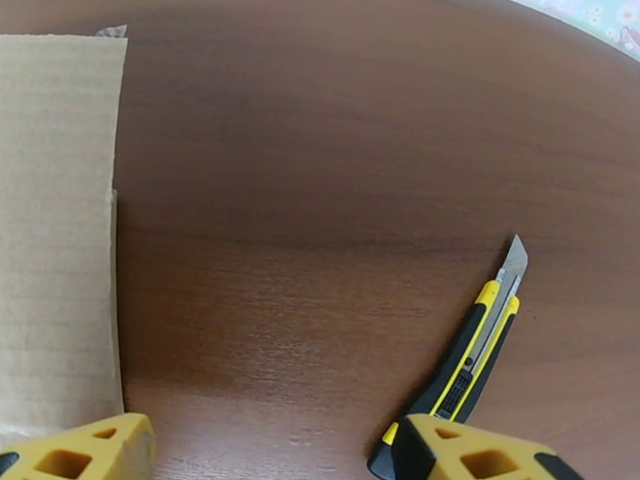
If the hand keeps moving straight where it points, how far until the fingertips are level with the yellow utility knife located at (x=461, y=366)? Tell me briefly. Approximately 98 mm.
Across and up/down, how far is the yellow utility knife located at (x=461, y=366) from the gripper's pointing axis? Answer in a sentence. To line the gripper up with the yellow utility knife located at (x=461, y=366) in its own frame, it should move 106 mm right and 91 mm down.
